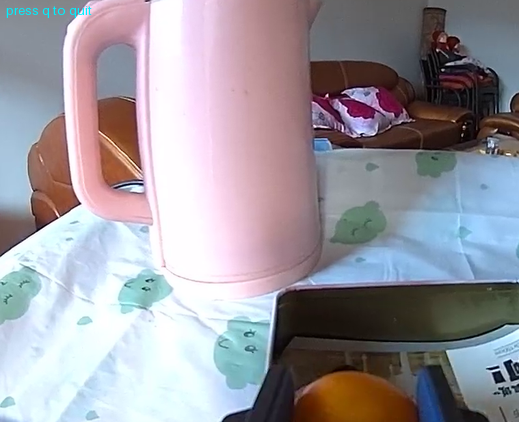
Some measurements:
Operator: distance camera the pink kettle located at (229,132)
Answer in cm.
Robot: 27.3
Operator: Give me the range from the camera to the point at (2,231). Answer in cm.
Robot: 198.5
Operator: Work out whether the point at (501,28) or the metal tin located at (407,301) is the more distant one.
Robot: point at (501,28)
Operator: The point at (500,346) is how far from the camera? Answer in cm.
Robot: 20.7
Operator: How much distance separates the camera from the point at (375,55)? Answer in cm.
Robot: 370.7
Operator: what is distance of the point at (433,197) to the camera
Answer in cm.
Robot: 38.3
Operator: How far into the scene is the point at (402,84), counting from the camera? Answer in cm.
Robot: 355.5
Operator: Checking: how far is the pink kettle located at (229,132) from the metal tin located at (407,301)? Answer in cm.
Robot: 15.4
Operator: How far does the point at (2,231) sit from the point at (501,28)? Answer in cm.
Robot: 460.5
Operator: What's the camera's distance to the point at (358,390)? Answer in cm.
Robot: 10.6
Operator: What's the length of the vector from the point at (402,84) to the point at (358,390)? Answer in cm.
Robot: 386.2
